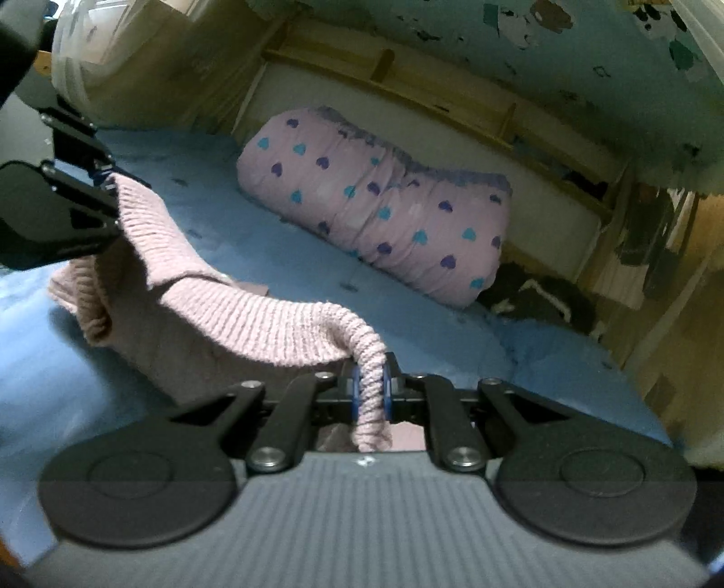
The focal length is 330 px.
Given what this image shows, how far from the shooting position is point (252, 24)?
118.3 cm

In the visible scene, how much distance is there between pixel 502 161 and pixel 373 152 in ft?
2.261

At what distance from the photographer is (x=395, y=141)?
1.446m

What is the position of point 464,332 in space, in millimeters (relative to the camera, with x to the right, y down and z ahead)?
(256, 136, 851)

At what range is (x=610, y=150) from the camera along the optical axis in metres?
1.154

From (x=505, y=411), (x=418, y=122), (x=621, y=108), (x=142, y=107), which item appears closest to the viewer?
(x=505, y=411)

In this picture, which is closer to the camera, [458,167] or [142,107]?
[142,107]

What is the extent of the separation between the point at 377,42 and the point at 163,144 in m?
1.074

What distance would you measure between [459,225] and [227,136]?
133.3 cm

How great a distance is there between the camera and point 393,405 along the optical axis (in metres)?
0.095

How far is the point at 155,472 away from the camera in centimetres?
4.5

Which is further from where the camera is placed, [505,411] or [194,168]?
[194,168]

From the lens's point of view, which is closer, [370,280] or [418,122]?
[370,280]

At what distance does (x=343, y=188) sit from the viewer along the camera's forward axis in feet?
3.070

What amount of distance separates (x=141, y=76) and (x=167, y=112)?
0.271 m

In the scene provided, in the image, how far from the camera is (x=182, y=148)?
124.1cm

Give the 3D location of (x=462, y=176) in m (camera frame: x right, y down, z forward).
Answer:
(0.321, -0.346, 1.065)

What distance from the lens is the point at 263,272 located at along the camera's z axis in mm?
610

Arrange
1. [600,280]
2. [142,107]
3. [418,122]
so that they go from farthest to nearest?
[418,122], [600,280], [142,107]

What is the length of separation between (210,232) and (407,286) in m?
0.571

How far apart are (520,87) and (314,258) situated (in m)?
1.024

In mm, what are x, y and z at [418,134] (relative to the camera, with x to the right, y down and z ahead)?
(233, -656, 1416)

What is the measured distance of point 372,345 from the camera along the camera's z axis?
13.2 centimetres
